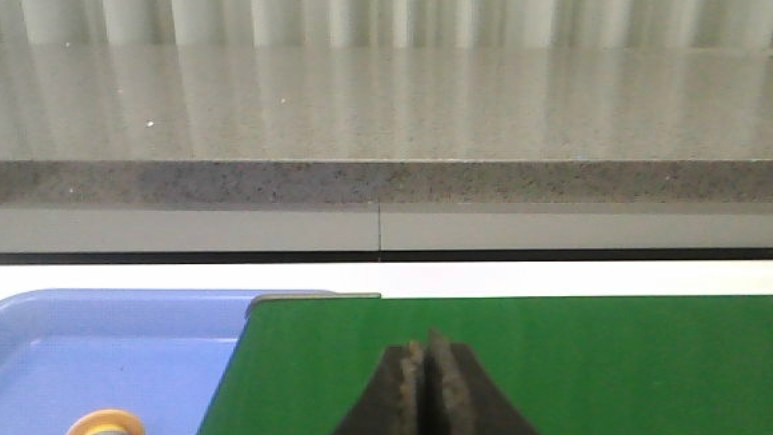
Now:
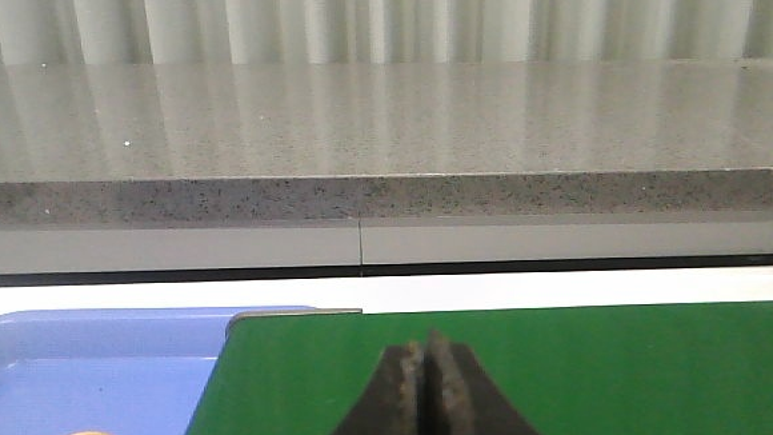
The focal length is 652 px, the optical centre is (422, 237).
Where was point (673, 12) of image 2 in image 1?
out of view
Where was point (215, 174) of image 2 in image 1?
[236, 156]
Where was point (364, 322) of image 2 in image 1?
[381, 307]
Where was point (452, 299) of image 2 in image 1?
[469, 286]
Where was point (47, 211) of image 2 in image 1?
[71, 190]
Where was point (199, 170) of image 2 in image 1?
[220, 152]
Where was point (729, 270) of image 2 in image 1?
[751, 263]
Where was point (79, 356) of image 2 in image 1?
[101, 334]
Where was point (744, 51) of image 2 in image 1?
[772, 41]
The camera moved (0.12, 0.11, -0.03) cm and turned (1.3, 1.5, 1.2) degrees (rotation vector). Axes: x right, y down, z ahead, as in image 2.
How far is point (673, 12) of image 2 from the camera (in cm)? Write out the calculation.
In image 1: out of view, so can't triangulate
Depth by eye: about 103.8 cm
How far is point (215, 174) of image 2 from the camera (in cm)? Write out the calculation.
In image 1: (236, 156)
Lens distortion: small
With the camera's turn undone = (236, 156) rotated by (-1.3, -1.5, -1.2) degrees = (216, 175)
Parallax in x = 216 - 215 = 1 px, too small to triangulate
Depth by eye: about 55.4 cm
